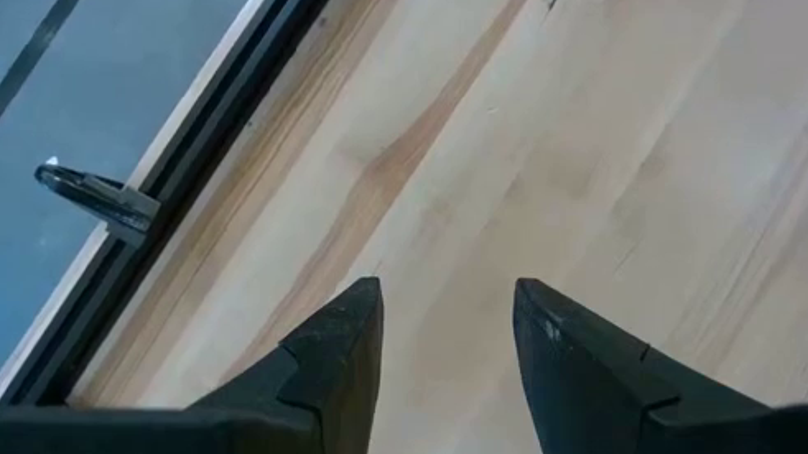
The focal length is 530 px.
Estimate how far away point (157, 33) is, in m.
1.40
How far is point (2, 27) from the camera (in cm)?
154.4
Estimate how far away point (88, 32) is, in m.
1.46
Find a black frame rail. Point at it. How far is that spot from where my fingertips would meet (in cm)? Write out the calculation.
Where the fingertips would meet: at (454, 306), depth ~ 11.0 cm
Black frame rail: at (41, 384), depth ~ 27.3 cm
Ahead = object depth - fingertip depth = 27.3 - 11.0 = 16.3 cm
Right of the fingertips ~ -19.8 cm
Down from the fingertips ~ 6.9 cm
Distance = sqrt(ahead**2 + right**2 + down**2) = sqrt(16.3**2 + (-19.8)**2 + 6.9**2) = 26.6 cm
